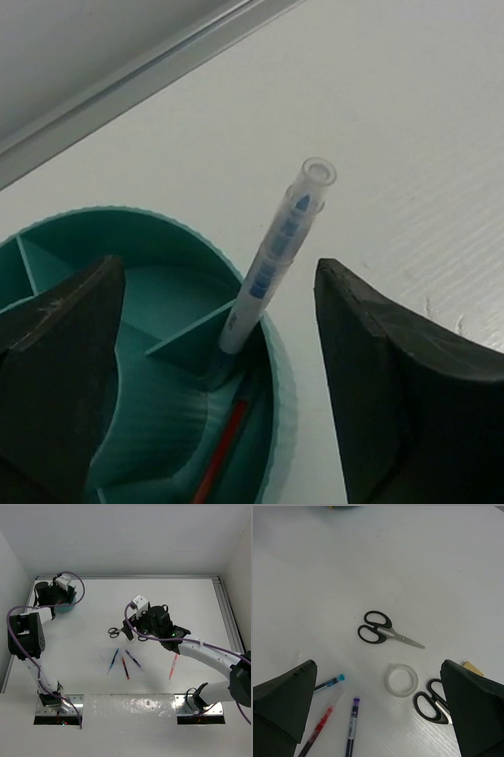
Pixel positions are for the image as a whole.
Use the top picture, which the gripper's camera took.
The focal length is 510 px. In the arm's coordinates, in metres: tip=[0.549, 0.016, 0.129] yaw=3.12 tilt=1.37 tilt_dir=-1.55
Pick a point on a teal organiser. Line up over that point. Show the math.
Teal organiser: pixel (142, 216)
Going straight down, the gripper lands at: (239, 296)
Offset right in the image ≈ -0.039 m
Offset up in the image ≈ 0.036 m
Image right, in the arm's axes = (cos(yaw), sin(yaw)) = (cos(3.12), sin(3.12)) = (-1.000, 0.022)
Image up, in the arm's axes = (-sin(yaw), cos(yaw)) = (-0.022, -1.000)
Move = offset right × image right + offset up × image up = -0.039 × (-1.000, 0.022) + 0.036 × (-0.022, -1.000) = (0.038, -0.037) m
New position = tip + move = (0.549, 0.016) + (0.038, -0.037) = (0.587, -0.021) m
Length of the move = √(0.038² + (-0.037)²) = 0.053 m
Lined up before moving (within 0.02 m)? 0.053 ≥ 0.02, so no
